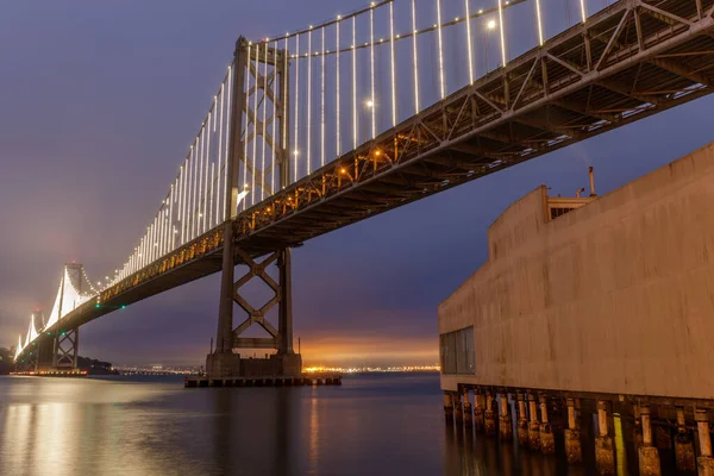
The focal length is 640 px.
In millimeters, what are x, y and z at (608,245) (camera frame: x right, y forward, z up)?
(5606, 14227, -172)

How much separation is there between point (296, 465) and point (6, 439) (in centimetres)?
1314

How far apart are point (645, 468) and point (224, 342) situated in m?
51.5

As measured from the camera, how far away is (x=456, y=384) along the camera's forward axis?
26969mm

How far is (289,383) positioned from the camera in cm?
6278

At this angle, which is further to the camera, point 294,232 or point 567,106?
point 294,232

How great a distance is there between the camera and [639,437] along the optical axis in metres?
14.4

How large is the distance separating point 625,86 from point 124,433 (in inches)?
966

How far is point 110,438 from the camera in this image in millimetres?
25062

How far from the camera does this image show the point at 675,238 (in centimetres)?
1203

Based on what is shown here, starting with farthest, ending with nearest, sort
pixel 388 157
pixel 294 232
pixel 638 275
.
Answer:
pixel 294 232 → pixel 388 157 → pixel 638 275

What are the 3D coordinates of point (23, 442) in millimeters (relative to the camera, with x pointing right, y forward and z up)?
(-12656, 24219, -7738)

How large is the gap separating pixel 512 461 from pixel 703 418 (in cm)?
707

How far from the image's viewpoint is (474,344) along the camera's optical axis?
76.9ft

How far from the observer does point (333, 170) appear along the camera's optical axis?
45.2 meters

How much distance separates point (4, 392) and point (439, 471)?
72.4 meters

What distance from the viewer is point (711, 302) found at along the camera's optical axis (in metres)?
11.1

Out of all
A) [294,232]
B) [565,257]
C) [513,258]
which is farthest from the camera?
[294,232]

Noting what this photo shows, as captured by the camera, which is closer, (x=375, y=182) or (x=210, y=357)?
(x=375, y=182)

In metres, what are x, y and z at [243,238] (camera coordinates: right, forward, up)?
(-10.90, 61.25, -0.06)

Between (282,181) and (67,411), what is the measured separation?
1292 inches

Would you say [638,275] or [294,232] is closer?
[638,275]

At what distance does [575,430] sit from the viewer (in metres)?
16.6
